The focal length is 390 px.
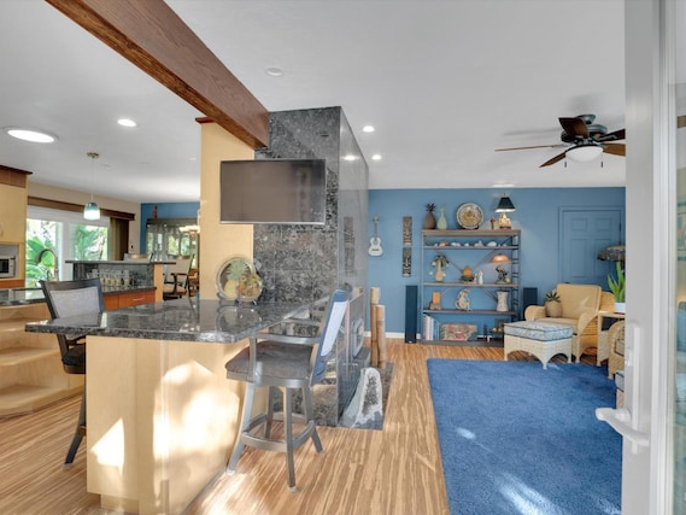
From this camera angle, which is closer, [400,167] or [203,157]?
[203,157]

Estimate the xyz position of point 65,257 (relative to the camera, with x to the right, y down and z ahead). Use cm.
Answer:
(-489, 0, 686)

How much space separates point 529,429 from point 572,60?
2445mm

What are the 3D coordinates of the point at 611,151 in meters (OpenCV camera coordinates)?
(2.19, -0.87, 3.21)

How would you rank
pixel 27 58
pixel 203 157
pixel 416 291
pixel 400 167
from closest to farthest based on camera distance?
1. pixel 27 58
2. pixel 203 157
3. pixel 400 167
4. pixel 416 291

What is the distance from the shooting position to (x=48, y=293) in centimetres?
221

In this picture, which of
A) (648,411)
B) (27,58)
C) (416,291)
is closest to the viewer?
(648,411)

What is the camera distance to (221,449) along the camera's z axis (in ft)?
7.20

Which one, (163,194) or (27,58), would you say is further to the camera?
(163,194)

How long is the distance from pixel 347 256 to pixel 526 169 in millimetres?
2870

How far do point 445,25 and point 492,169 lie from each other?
3260mm

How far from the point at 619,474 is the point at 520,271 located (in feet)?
13.2

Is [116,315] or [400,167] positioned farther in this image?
[400,167]

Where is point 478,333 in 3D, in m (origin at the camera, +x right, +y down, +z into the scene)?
(2.10, 1.18, 6.10)

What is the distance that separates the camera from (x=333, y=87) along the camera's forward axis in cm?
259

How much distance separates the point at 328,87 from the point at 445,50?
2.61 feet

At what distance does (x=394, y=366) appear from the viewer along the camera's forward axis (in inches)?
182

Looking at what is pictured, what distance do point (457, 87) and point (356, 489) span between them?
8.22ft

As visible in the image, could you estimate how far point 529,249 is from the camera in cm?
607

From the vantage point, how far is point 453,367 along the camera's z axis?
453 centimetres

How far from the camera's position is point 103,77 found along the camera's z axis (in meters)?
2.48

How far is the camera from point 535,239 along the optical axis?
6.06 meters

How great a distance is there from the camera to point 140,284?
4926mm
